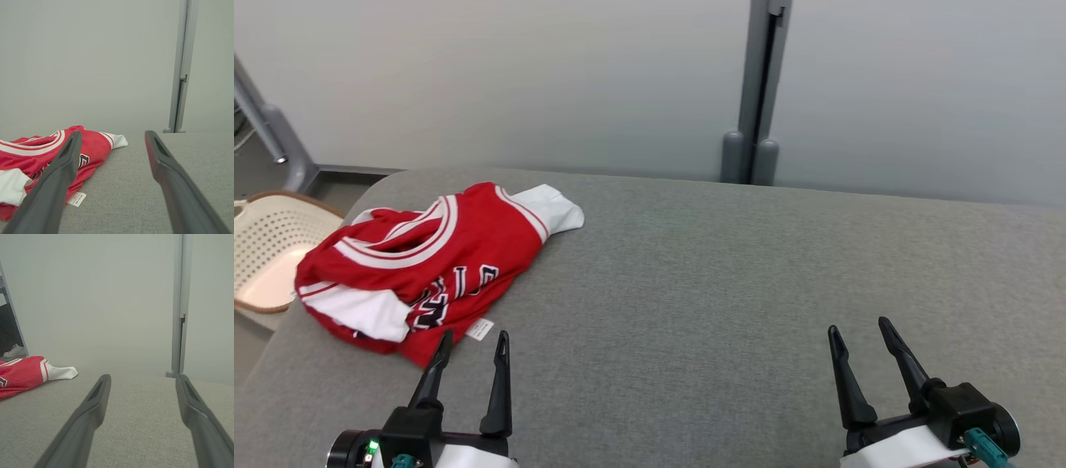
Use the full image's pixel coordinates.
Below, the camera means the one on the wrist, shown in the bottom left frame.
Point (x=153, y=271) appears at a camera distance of sixty-four centimetres.
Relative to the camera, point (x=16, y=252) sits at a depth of ninety-five centimetres.
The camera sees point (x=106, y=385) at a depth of nine centimetres.
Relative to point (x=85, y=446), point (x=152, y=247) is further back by fifty-five centimetres.
